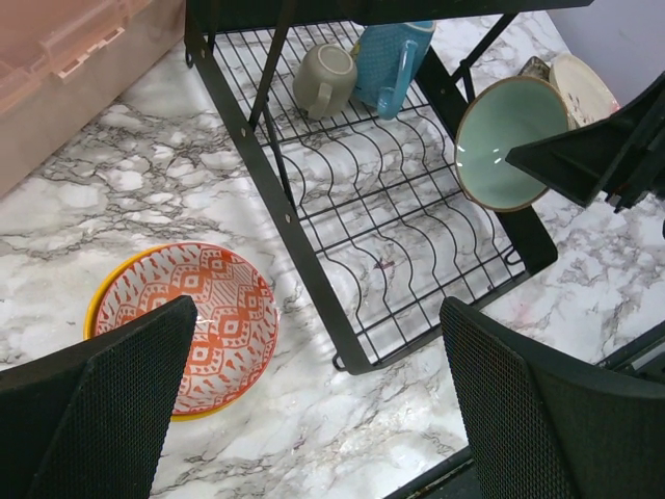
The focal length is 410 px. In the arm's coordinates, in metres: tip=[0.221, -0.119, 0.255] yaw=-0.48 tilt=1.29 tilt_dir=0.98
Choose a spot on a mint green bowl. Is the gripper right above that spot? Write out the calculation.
Mint green bowl: pixel (521, 111)
Spot straight below the gripper: (250, 363)
Error right in the picture ≈ 0.219 m
Error up in the picture ≈ 0.226 m
Picture right, in the arm's axes = (cos(yaw), sin(yaw)) = (cos(-0.48), sin(-0.48)) = (0.887, -0.462)
Picture up, in the arm's axes = (-sin(yaw), cos(yaw)) = (0.462, 0.887)
Move = error right × picture right + error up × picture up = 0.219 × (0.887, -0.462) + 0.226 × (0.462, 0.887) = (0.299, 0.099) m
New position = tip + move = (0.221, -0.119) + (0.299, 0.099) = (0.520, -0.020) m
Length of the move = √(0.299² + 0.099²) = 0.315 m
Lined up (within 0.02 m)? 0.315 ≥ 0.02, so no
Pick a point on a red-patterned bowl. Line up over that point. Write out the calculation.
Red-patterned bowl: pixel (234, 340)
Spot straight below the gripper: (250, 363)
Error right in the picture ≈ -0.010 m
Error up in the picture ≈ 0.022 m
Picture right, in the arm's axes = (cos(yaw), sin(yaw)) = (cos(-0.48), sin(-0.48)) = (0.887, -0.462)
Picture up, in the arm's axes = (-sin(yaw), cos(yaw)) = (0.462, 0.887)
Move = error right × picture right + error up × picture up = -0.010 × (0.887, -0.462) + 0.022 × (0.462, 0.887) = (0.001, 0.024) m
New position = tip + move = (0.221, -0.119) + (0.001, 0.024) = (0.222, -0.095) m
Length of the move = √(0.001² + 0.024²) = 0.024 m
Lined up to begin with (within 0.02 m)? 0.024 ≥ 0.02, so no
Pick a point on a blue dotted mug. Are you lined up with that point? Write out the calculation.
Blue dotted mug: pixel (389, 52)
Spot straight below the gripper: (250, 363)
Error right in the picture ≈ 0.120 m
Error up in the picture ≈ 0.328 m
Picture right, in the arm's axes = (cos(yaw), sin(yaw)) = (cos(-0.48), sin(-0.48)) = (0.887, -0.462)
Picture up, in the arm's axes = (-sin(yaw), cos(yaw)) = (0.462, 0.887)
Move = error right × picture right + error up × picture up = 0.120 × (0.887, -0.462) + 0.328 × (0.462, 0.887) = (0.258, 0.235) m
New position = tip + move = (0.221, -0.119) + (0.258, 0.235) = (0.479, 0.116) m
Length of the move = √(0.258² + 0.235²) = 0.349 m
Lined up (within 0.02 m)? 0.349 ≥ 0.02, so no
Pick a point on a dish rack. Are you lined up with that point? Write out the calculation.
Dish rack: pixel (381, 231)
Spot straight below the gripper: (250, 363)
Error right in the picture ≈ 0.151 m
Error up in the picture ≈ 0.167 m
Picture right, in the arm's axes = (cos(yaw), sin(yaw)) = (cos(-0.48), sin(-0.48)) = (0.887, -0.462)
Picture up, in the arm's axes = (-sin(yaw), cos(yaw)) = (0.462, 0.887)
Move = error right × picture right + error up × picture up = 0.151 × (0.887, -0.462) + 0.167 × (0.462, 0.887) = (0.211, 0.078) m
New position = tip + move = (0.221, -0.119) + (0.211, 0.078) = (0.432, -0.041) m
Length of the move = √(0.211² + 0.078²) = 0.225 m
Lined up (within 0.02 m)? 0.225 ≥ 0.02, so no
